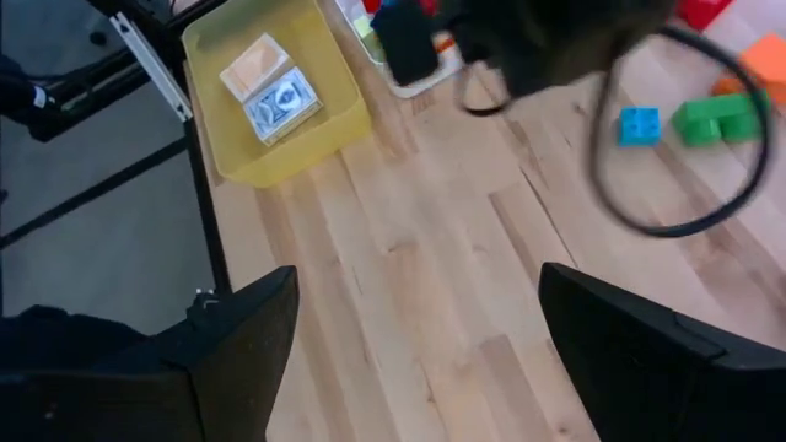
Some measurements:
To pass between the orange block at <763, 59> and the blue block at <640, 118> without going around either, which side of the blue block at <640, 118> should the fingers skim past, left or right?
right
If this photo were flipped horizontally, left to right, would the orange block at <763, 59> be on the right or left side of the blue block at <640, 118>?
left
